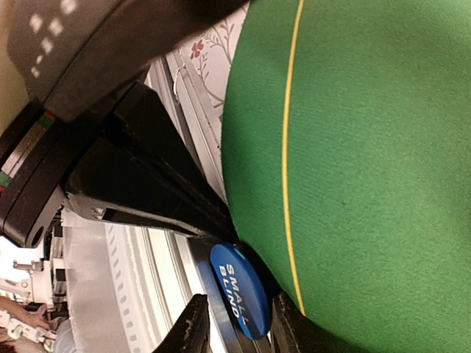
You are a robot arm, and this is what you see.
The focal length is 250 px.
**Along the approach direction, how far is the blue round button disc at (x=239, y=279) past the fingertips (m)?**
Roughly 0.005 m ahead of the tips.

